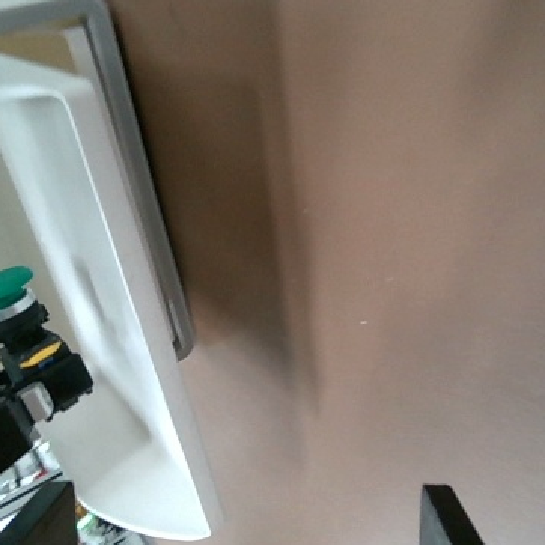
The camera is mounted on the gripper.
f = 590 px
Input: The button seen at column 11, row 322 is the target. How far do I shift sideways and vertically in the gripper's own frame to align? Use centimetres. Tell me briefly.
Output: Shift 15.1 centimeters left and 3.0 centimeters up.
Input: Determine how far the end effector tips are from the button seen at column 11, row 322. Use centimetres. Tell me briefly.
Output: Close to 23.8 centimeters.
